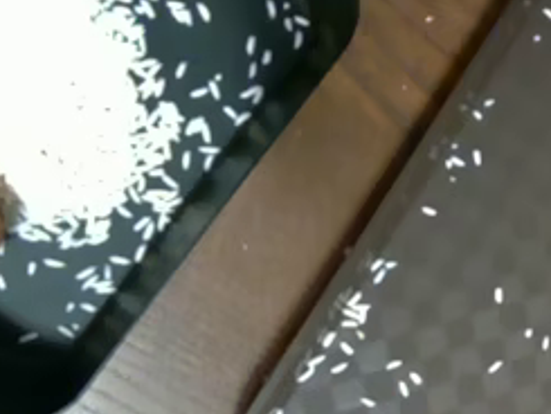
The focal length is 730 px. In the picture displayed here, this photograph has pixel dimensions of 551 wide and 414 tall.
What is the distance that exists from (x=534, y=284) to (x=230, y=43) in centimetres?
15.7

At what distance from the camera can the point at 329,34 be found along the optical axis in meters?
0.275

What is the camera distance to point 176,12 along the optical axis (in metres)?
0.275

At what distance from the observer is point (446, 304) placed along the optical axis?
294mm

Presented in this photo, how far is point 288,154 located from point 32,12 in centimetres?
9.9

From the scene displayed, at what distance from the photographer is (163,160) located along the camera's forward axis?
0.278 meters

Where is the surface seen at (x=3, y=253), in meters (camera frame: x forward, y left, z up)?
(0.274, 0.090, -0.016)

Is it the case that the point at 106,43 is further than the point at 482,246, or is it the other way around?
the point at 482,246

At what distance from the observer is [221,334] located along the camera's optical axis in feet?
0.943

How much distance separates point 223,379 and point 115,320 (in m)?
0.046

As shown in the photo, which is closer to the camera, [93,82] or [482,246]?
[93,82]

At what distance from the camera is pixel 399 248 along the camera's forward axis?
28.9cm

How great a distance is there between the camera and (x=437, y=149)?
287mm

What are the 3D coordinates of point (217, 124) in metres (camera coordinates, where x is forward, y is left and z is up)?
(0.280, 0.020, 0.030)

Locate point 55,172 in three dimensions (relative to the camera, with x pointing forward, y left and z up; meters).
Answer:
(0.273, 0.074, 0.012)

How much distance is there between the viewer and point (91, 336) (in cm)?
27.7

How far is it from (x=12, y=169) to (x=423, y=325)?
16.1 centimetres

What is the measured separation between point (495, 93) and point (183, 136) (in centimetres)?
12.4

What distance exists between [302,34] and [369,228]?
0.078 meters

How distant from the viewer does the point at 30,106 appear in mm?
270
